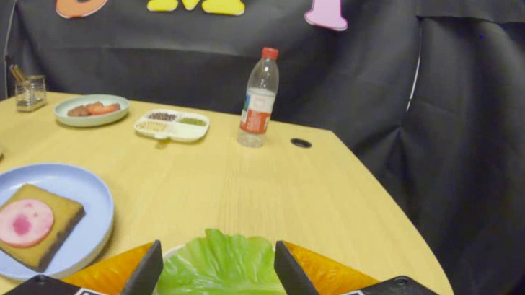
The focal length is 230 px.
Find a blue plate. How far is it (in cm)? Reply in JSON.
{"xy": [78, 188], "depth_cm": 25.4}
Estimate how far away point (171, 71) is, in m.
0.77
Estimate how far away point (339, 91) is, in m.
0.78
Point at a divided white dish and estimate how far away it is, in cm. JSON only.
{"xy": [172, 125], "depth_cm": 52.3}
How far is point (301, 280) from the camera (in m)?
0.09
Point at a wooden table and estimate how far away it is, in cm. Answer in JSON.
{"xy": [222, 180], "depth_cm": 36.0}
